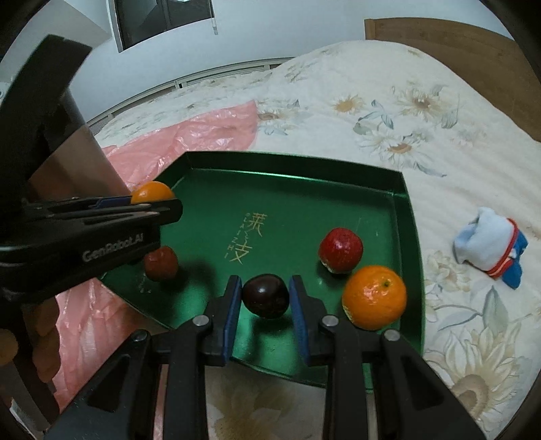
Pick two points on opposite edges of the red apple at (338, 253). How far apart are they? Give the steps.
Physical size ≈ 3.3 cm
Opposite edges: (326, 268), (355, 233)
Apparent size = √((355 - 326)² + (268 - 233)²) = 45 px
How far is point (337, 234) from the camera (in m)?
0.15
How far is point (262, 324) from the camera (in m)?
0.14
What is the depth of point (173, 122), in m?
0.51
